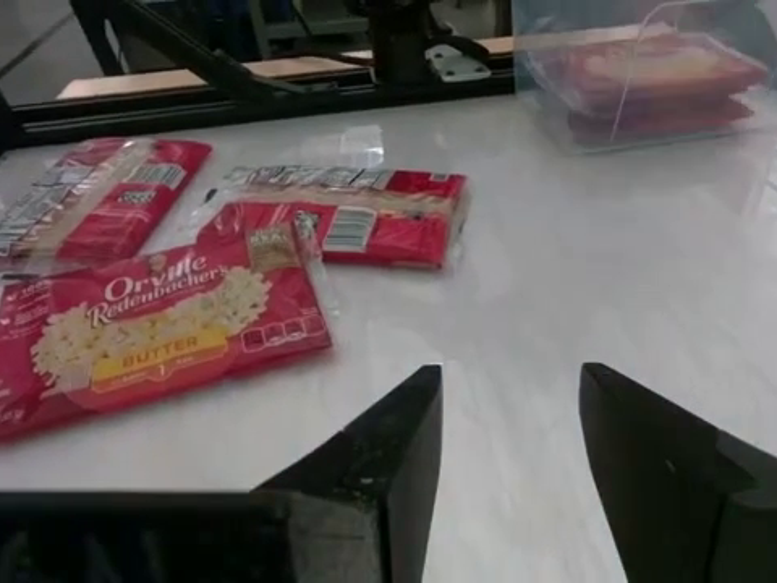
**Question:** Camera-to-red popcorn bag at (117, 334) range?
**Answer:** I'd say 10.0 inches.

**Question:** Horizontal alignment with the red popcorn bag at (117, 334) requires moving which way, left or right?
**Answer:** Easy: left.

